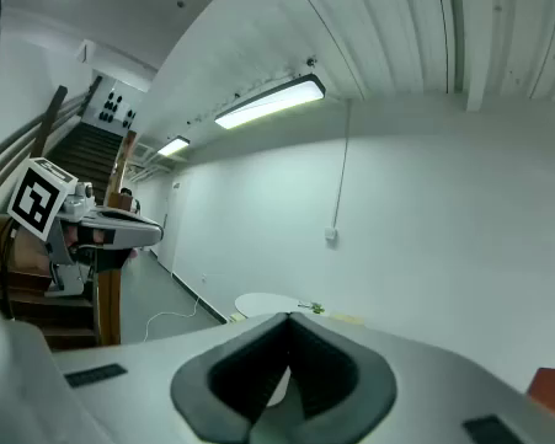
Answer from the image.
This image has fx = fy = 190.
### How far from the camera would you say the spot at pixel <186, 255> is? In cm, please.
around 295.0cm

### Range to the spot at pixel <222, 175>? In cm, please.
around 263.1cm

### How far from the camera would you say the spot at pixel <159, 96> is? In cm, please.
around 155.1cm

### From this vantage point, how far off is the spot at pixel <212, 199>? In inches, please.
around 105.7in

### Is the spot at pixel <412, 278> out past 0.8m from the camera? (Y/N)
Y

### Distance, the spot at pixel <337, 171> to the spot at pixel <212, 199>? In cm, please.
around 191.2cm

